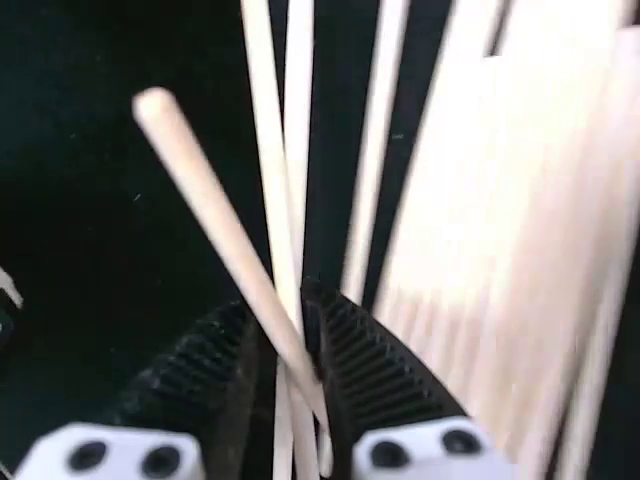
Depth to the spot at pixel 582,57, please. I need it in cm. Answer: approx. 13.8cm
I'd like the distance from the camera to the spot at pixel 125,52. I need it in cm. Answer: approx. 13.7cm
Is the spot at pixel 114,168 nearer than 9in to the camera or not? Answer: yes
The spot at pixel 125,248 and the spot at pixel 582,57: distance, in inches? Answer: approx. 6.2in
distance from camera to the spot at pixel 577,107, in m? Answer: approx. 0.141m
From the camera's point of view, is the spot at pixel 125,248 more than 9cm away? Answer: yes
